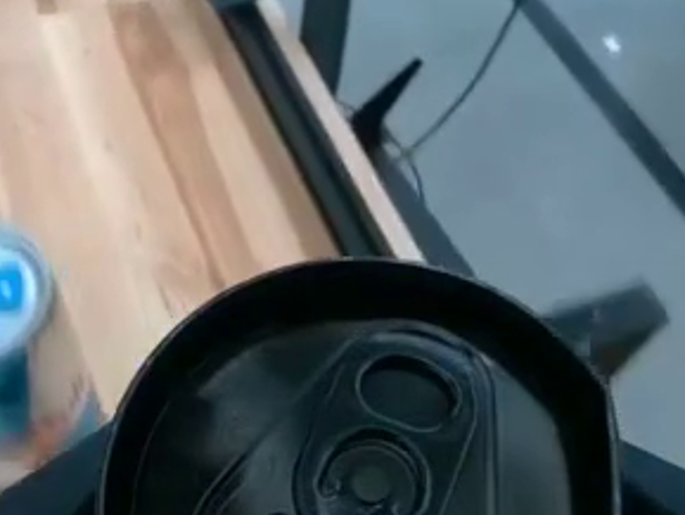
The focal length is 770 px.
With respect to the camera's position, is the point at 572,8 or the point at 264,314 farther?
the point at 572,8

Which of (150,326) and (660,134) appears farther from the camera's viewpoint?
(660,134)

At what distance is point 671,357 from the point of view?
1.38 m

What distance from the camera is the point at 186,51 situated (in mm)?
477

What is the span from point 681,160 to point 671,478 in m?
1.72

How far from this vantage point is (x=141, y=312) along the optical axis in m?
0.37

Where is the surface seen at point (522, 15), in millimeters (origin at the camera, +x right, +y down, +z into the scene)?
(418, -566, 1877)

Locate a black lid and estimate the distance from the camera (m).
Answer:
[356, 511], 0.075 m

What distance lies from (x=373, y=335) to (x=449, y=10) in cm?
187.8

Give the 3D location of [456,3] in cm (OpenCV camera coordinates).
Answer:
(26.3, -59.6, 187.5)

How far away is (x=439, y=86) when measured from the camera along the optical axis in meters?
1.70

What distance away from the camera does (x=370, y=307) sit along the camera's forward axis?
89 mm

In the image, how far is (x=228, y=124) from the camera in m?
0.45

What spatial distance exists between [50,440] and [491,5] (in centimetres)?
180.3

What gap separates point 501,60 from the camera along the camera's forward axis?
1775 mm

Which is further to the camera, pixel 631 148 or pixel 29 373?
pixel 631 148

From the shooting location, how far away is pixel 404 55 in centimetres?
174.5
